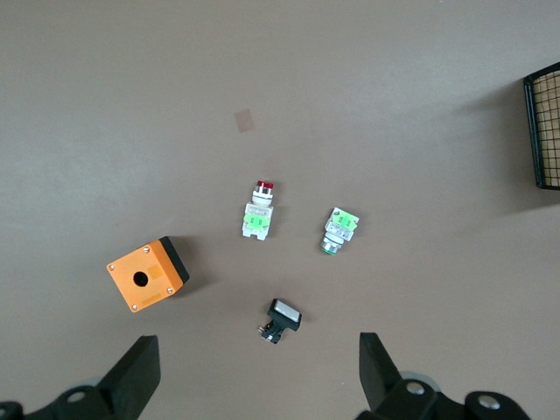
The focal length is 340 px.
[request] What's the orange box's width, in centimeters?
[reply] 9.1
